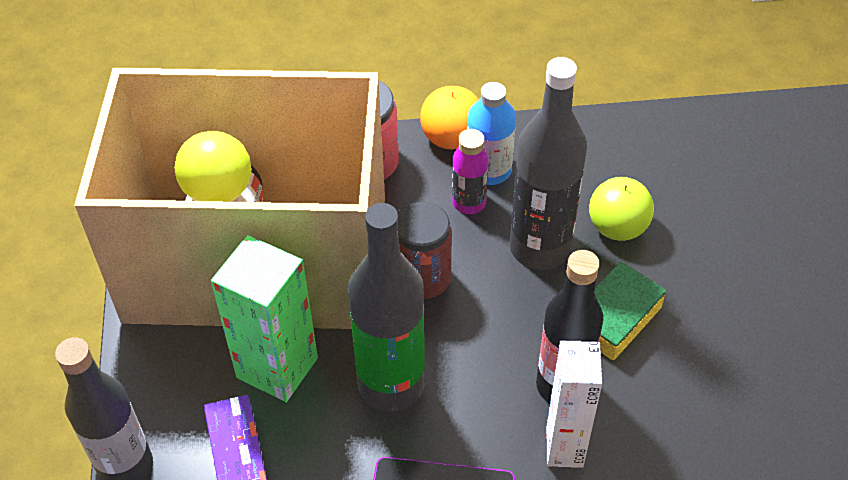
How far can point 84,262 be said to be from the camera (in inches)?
89.28

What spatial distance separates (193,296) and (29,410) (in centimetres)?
91.4

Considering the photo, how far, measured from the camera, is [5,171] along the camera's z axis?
2413 millimetres

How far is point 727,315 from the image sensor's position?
53.44 inches

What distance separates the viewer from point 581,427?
1.169m

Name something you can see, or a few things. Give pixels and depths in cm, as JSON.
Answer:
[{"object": "box", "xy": [266, 317], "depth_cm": 115.7}]

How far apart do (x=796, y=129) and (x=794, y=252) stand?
0.208 meters

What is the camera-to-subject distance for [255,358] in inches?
48.99

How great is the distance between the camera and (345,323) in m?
1.341

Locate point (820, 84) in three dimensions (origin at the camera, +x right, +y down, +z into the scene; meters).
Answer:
(0.875, -0.343, 2.549)

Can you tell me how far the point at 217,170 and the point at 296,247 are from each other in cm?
12.3

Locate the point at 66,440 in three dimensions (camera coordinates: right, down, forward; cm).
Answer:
(-62.9, 35.3, 203.1)

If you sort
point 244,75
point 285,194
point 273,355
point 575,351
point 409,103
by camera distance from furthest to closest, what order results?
point 409,103, point 285,194, point 244,75, point 273,355, point 575,351

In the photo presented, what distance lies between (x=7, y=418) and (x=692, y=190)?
129.0cm

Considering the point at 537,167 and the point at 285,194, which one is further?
the point at 285,194

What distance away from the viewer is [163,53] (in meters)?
2.625

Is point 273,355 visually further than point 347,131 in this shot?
No

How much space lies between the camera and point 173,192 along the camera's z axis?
1.463 meters
